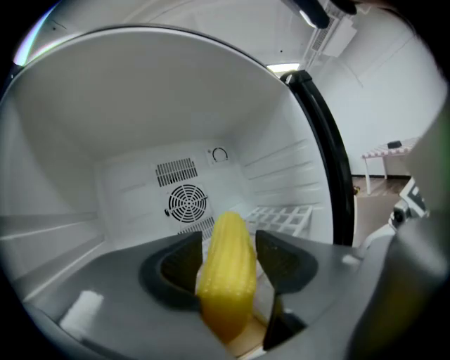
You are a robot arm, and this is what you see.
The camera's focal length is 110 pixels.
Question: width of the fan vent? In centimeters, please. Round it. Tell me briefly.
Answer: It's about 9cm across.

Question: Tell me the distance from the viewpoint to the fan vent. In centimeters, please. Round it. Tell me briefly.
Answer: I'd estimate 23cm.

